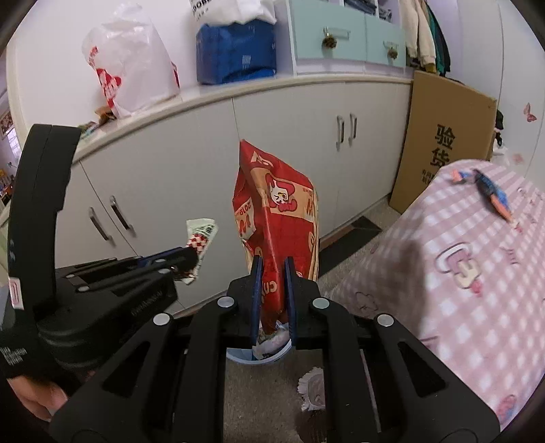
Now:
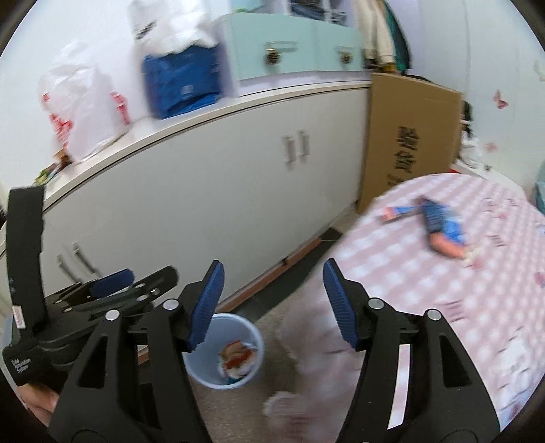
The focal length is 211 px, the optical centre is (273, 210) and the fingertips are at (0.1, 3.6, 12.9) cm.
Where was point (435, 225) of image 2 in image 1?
[491, 189]
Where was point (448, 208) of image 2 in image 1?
[496, 183]
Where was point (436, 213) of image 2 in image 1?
[490, 182]
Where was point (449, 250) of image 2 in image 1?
[502, 211]
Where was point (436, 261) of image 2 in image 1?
[493, 218]
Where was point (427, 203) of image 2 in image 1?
[481, 175]
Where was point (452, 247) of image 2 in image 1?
[504, 209]
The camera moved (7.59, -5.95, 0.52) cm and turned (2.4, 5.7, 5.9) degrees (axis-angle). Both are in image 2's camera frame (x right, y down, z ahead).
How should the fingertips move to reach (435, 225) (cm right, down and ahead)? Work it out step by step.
Match in image 1: (491, 189)
Lens distortion: too large to triangulate
Depth ≈ 16.8 cm
Right of the camera ≈ 16.5 cm
Down from the camera ≈ 1.6 cm
From the fingertips = (right, down, depth) - fingertips = (16.5, 1.6, 16.8) - (0.1, 3.6, 12.9) = (16.4, -2.0, 3.9) cm
Would closing now pinch that exact spot? no
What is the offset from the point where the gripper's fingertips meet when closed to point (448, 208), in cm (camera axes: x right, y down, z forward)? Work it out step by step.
Match in image 1: (496, 183)
Lens distortion: too large to triangulate
Depth ≈ 19.1 cm
Right of the camera ≈ 21.4 cm
Down from the camera ≈ -0.2 cm
From the fingertips = (right, down, depth) - fingertips = (21.4, -0.2, 19.1) - (0.1, 3.6, 12.9) = (21.3, -3.8, 6.2) cm
Would closing now pinch that exact spot? no
